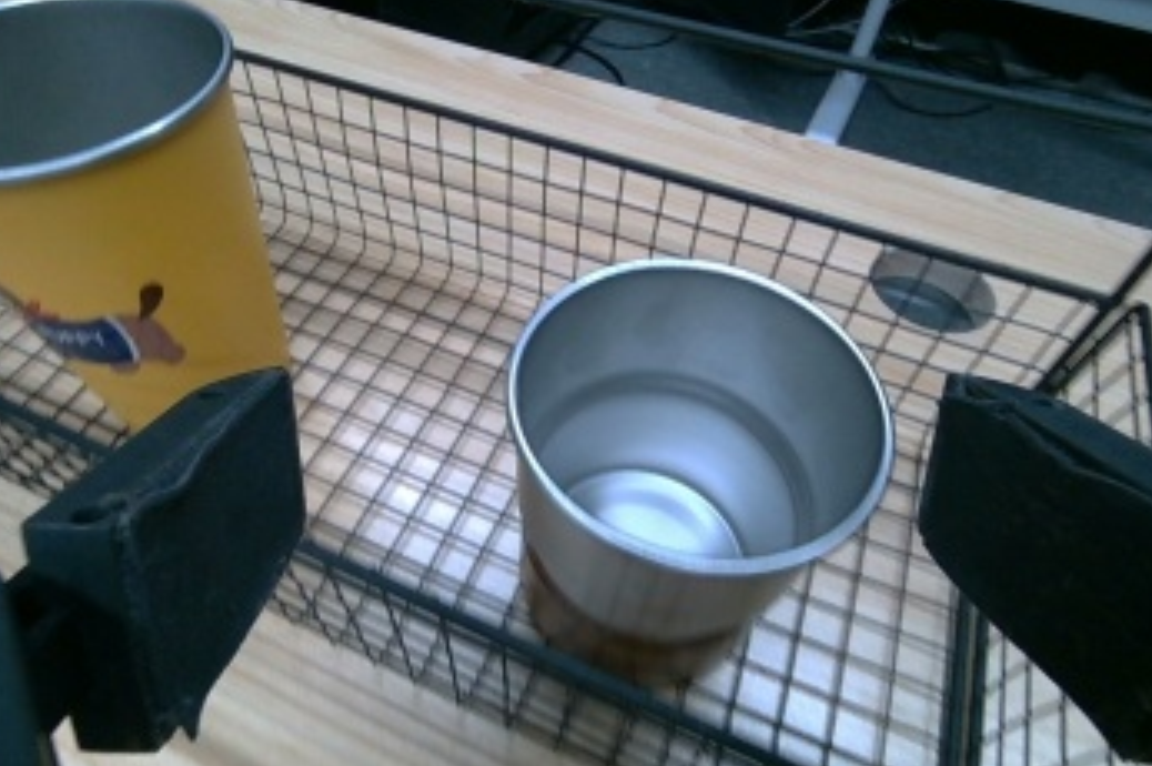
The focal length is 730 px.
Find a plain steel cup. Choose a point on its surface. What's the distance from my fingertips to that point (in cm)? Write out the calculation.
Where the fingertips would meet: pixel (605, 421), depth ≈ 11.2 cm
Plain steel cup: pixel (700, 457), depth ≈ 21.4 cm
Ahead = object depth − fingertip depth = 21.4 − 11.2 = 10.2 cm
Right of the fingertips ≈ 3.6 cm
Down from the fingertips ≈ 1.7 cm
Total distance = √(ahead² + right² + down²) = √(10.2² + 3.6² + 1.7²) = 10.9 cm
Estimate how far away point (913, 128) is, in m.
1.492
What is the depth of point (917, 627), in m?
0.206
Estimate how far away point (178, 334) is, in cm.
19.4
